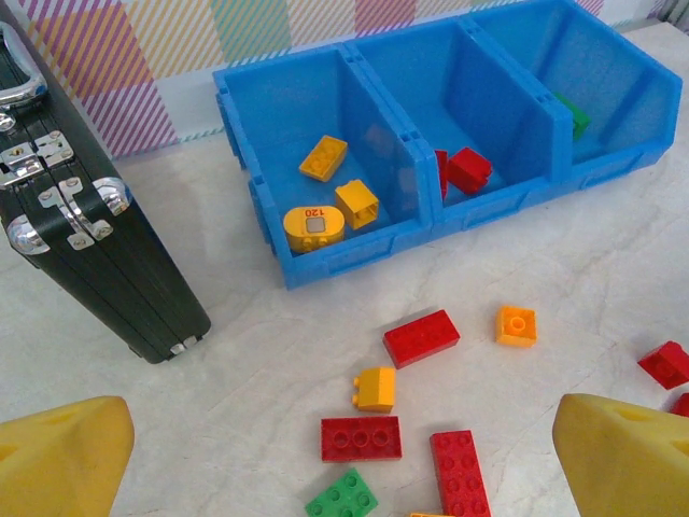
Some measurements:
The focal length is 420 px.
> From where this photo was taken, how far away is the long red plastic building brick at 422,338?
38.6 cm.
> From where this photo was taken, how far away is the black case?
22.5 cm.
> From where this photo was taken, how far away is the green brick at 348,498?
31.8 cm.
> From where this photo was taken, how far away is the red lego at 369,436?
34.1 cm.
